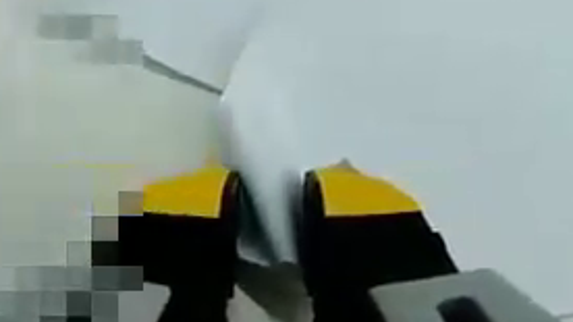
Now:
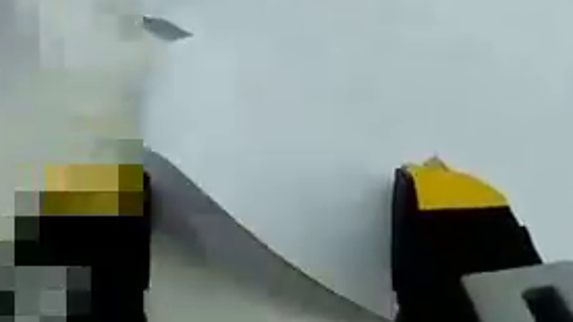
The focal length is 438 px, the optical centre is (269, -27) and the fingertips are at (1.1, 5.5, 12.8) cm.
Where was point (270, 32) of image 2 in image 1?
[199, 32]
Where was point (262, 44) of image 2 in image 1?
[190, 45]
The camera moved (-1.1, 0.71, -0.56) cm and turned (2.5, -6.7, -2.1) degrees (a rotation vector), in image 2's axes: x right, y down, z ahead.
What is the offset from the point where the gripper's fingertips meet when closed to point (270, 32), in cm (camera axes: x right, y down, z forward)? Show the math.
Same point in image 1: (199, 32)
Lens distortion: too large to triangulate
Estimated depth ≈ 20.8 cm
Right of the camera = (x - centre x) · depth / focal length = (270 - 269) · 20.8 / 438 = 0.0 cm
Down from the camera = (y - centre y) · depth / focal length = (32 - (-27)) · 20.8 / 438 = 2.8 cm
From the fingertips = (right, down, depth) - fingertips = (0.0, 2.8, 20.8) - (1.1, 5.5, 12.8) = (-1.1, -2.7, 8.0) cm
Between the fingers? no
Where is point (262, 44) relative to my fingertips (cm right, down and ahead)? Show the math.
Same point in image 1: (190, 45)
Lens distortion: too large to triangulate
Estimated depth ≈ 19.7 cm
Right of the camera = (x - centre x) · depth / focal length = (262 - 269) · 19.7 / 438 = -0.3 cm
Down from the camera = (y - centre y) · depth / focal length = (44 - (-27)) · 19.7 / 438 = 3.2 cm
From the fingertips = (right, down, depth) - fingertips = (-0.3, 3.2, 19.7) - (1.1, 5.5, 12.8) = (-1.4, -2.3, 6.9) cm
Between the fingers? no
